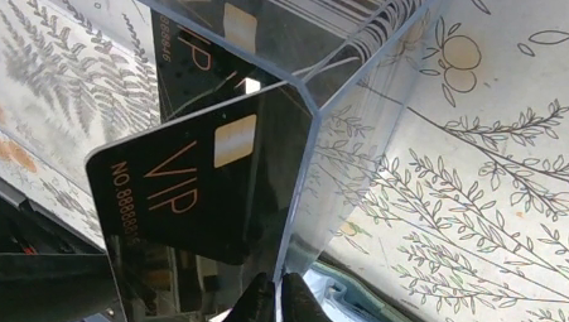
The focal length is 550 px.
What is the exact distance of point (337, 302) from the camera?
241 mm

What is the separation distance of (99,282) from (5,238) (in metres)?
0.446

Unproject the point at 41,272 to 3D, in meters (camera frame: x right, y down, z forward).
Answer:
(-0.048, 0.022, 0.105)

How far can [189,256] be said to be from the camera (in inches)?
4.90

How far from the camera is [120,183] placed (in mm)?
103

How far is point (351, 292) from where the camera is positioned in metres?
0.234

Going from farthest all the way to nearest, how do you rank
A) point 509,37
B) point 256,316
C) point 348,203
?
point 348,203 → point 509,37 → point 256,316

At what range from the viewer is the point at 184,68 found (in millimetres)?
137

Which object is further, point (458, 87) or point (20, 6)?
point (20, 6)

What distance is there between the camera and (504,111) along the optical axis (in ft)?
0.478

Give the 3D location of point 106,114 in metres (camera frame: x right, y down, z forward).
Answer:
(-0.091, -0.023, 0.281)

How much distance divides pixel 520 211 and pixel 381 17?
0.083 meters

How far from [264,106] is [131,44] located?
0.139m

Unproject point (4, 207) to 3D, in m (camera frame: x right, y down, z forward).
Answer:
(-0.257, 0.043, 0.495)

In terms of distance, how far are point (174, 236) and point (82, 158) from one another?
0.238 metres

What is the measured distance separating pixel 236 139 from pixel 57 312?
0.055 meters

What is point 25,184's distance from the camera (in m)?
0.437

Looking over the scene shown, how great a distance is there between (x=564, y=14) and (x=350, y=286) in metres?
0.145

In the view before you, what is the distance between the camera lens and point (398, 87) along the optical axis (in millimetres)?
156

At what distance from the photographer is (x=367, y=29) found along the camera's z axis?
0.109 metres

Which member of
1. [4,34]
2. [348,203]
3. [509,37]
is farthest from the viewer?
[4,34]

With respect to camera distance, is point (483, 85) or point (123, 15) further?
point (123, 15)

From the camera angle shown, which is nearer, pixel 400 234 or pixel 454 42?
pixel 454 42
